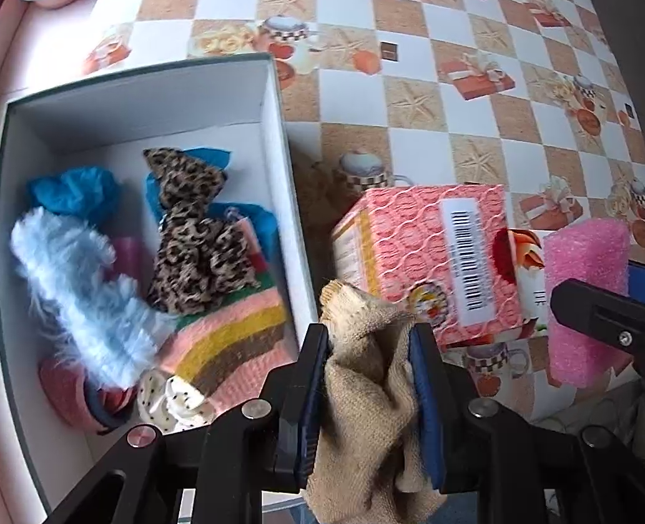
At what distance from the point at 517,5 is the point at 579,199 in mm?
307

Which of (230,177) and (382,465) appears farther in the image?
(230,177)

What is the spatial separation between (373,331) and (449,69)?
36.7cm

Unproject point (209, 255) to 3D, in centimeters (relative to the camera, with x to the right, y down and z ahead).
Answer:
(-7.1, -0.3, 23.2)

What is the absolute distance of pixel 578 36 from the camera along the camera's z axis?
43.2cm

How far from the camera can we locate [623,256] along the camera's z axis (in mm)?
129

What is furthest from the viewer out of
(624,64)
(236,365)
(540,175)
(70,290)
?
(624,64)

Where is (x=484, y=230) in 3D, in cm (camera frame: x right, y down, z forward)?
(8.0, -1.5, 17.8)

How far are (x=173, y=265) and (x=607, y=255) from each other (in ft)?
0.814

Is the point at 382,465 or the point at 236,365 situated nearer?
the point at 382,465

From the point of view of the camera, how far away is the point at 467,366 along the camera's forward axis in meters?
0.320

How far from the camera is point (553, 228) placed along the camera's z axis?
364 millimetres

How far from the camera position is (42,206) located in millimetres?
210

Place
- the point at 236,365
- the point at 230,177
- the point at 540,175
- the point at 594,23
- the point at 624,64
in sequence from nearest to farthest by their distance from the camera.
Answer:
the point at 236,365
the point at 230,177
the point at 540,175
the point at 594,23
the point at 624,64

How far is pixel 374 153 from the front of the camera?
13.22 inches

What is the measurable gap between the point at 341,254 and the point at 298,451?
0.163 meters

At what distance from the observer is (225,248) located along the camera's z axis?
0.752ft

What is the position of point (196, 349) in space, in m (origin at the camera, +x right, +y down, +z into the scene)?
(-0.081, 0.056, 0.231)

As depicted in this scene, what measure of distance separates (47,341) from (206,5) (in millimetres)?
346

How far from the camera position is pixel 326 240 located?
31.6cm

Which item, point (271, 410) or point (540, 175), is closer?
point (271, 410)

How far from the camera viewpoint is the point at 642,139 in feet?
1.401

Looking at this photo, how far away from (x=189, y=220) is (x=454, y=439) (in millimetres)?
196
